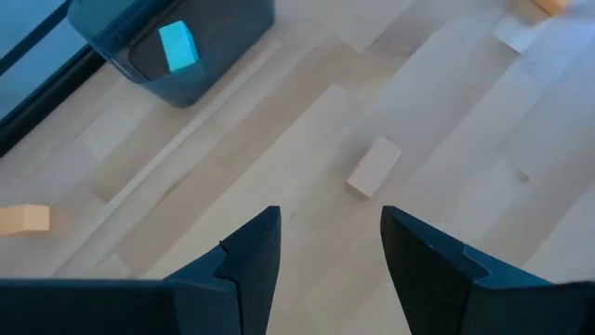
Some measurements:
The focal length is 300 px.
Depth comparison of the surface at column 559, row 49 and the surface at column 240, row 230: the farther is the surface at column 559, row 49.
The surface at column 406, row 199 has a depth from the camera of 0.330 m.
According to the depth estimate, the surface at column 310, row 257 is 0.324 m from the camera.
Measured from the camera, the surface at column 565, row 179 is 0.323 m away.
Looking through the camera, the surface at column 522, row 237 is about 0.314 m away.
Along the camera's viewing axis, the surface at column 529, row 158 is 0.330 m out.
